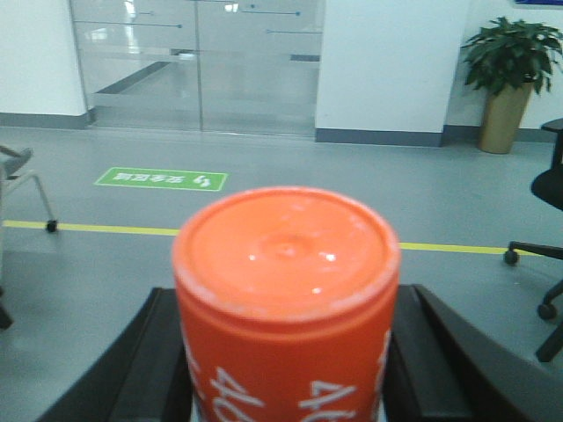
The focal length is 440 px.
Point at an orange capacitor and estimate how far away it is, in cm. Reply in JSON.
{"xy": [286, 255], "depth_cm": 8.6}
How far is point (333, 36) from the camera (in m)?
3.131
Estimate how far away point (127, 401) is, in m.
0.074
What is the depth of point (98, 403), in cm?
7.2
